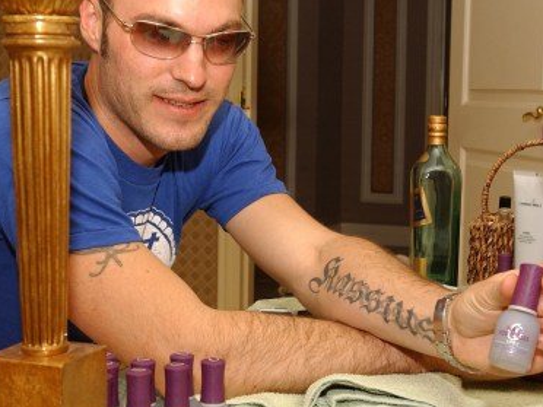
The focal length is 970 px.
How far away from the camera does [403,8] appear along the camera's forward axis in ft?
27.1

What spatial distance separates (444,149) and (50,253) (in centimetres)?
138

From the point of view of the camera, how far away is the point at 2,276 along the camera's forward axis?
132cm

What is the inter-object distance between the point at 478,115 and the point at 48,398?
3.25 m

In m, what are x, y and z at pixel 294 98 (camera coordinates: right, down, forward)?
(0.20, -0.91, 8.41)

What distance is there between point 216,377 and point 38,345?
0.91 feet

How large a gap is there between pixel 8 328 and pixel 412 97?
7.25 m

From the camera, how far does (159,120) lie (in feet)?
4.58

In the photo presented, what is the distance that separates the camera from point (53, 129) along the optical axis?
0.63 metres

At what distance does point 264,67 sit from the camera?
838 cm

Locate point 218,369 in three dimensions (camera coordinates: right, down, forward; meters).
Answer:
(-0.05, 0.15, 0.90)

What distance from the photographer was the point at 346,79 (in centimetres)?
860

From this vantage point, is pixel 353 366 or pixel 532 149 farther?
pixel 532 149

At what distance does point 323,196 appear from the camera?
8533 mm

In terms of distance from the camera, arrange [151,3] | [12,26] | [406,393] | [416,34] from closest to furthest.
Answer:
[12,26]
[406,393]
[151,3]
[416,34]

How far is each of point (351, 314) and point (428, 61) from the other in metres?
7.04

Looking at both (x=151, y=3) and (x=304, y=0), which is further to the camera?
(x=304, y=0)

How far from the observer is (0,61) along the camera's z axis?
162 inches

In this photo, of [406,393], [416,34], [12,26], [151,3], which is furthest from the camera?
[416,34]

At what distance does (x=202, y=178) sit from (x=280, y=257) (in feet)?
0.69

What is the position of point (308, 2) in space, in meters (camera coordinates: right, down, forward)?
(0.32, -1.71, 8.23)

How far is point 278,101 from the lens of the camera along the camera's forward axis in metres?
8.53

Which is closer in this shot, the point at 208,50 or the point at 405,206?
the point at 208,50
